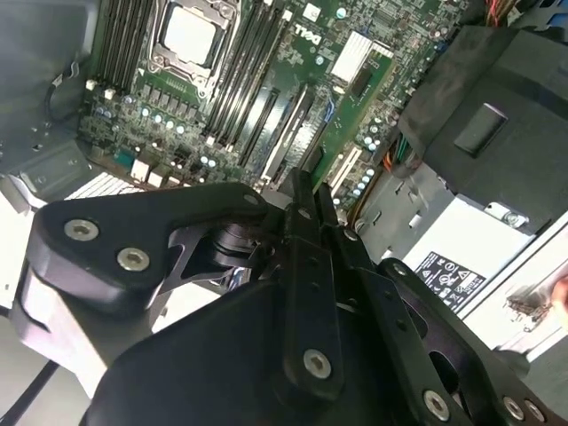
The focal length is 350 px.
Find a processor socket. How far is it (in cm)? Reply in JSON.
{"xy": [193, 33], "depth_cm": 33.1}
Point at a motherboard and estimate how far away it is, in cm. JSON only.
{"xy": [208, 90], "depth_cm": 36.2}
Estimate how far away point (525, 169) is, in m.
0.219
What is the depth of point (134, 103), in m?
0.376
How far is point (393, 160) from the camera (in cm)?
33.4
